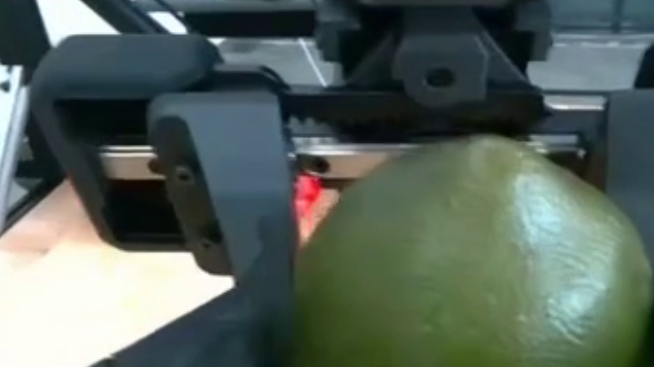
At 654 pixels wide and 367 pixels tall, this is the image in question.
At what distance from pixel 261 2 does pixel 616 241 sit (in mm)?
796

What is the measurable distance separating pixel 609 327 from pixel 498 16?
93mm

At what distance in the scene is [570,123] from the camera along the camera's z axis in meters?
0.144

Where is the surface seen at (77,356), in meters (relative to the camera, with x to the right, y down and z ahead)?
(-0.148, 0.104, 0.392)

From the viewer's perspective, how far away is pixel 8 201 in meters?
0.544

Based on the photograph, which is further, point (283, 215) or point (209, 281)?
point (209, 281)

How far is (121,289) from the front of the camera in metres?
0.442

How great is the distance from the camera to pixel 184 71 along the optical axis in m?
0.140

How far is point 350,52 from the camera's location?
6.25 inches

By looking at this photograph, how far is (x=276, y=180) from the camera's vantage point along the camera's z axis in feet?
0.434

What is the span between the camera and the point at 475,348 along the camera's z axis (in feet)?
0.269

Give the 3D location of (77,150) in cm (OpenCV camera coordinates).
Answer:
(-5.7, -0.8, 15.3)

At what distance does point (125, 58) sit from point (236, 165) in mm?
38

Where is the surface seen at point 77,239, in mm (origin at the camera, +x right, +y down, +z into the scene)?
(-188, 44, 502)

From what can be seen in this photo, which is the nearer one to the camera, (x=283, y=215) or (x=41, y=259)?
(x=283, y=215)

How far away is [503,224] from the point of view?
0.088 meters

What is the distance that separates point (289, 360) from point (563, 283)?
1.72 inches

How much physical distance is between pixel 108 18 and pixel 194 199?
0.406 metres

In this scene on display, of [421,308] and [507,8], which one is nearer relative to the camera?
[421,308]

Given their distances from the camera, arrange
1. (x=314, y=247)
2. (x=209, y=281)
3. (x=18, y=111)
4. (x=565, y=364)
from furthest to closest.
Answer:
(x=18, y=111) > (x=209, y=281) > (x=314, y=247) > (x=565, y=364)

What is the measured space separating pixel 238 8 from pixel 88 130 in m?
0.717

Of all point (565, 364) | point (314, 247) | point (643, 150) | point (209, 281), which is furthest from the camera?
point (209, 281)

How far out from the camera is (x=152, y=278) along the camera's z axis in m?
0.451
